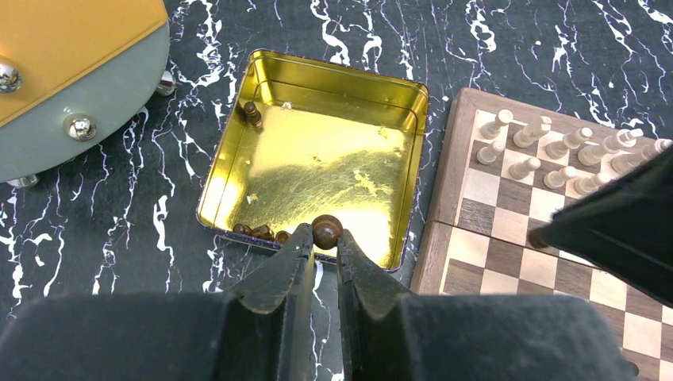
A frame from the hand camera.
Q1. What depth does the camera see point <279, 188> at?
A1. ~326 mm

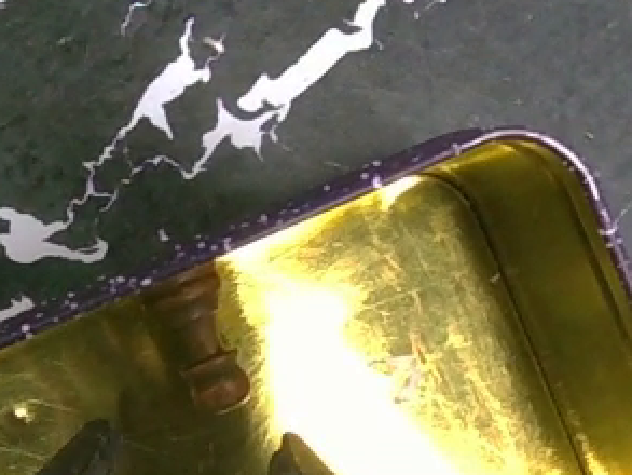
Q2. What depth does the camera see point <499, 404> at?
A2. ~182 mm

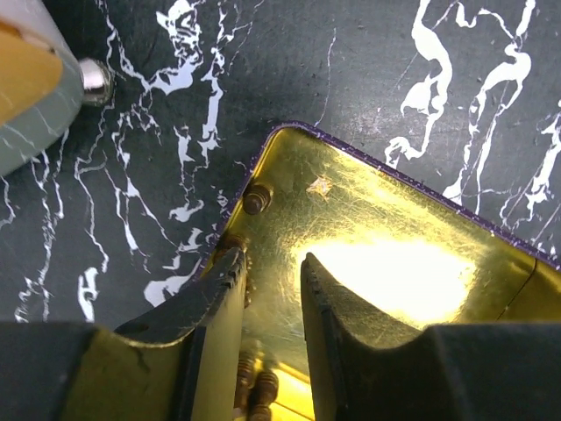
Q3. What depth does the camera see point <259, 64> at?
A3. ~209 mm

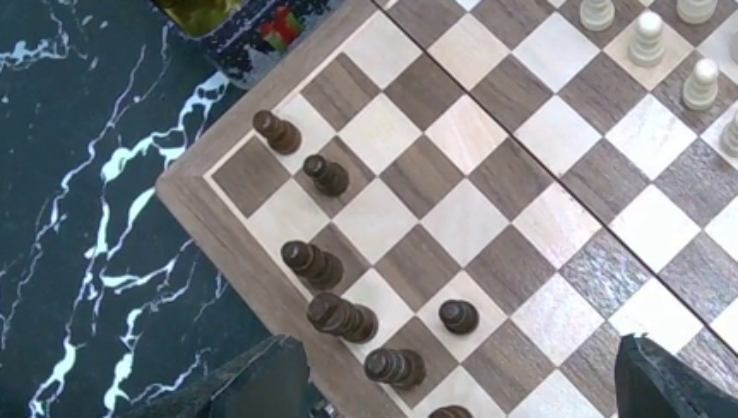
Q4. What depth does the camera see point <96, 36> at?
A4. ~459 mm

